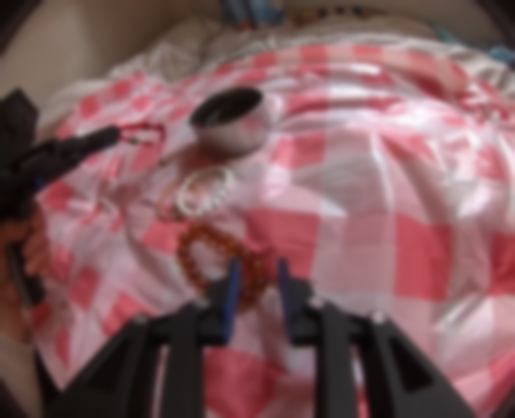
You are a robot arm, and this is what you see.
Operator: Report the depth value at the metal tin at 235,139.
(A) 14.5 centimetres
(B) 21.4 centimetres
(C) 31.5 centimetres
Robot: B
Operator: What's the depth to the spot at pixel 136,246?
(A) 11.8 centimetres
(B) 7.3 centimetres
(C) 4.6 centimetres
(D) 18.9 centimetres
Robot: D
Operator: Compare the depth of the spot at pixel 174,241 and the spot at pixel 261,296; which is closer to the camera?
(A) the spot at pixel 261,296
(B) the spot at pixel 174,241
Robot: A
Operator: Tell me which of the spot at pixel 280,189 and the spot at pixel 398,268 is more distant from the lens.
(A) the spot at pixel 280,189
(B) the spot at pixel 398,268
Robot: A
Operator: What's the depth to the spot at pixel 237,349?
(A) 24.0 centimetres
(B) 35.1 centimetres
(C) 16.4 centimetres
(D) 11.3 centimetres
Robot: D
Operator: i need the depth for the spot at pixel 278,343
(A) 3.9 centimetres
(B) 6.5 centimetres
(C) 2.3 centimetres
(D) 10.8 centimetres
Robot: D
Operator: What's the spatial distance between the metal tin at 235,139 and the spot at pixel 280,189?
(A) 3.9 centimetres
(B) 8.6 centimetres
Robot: B
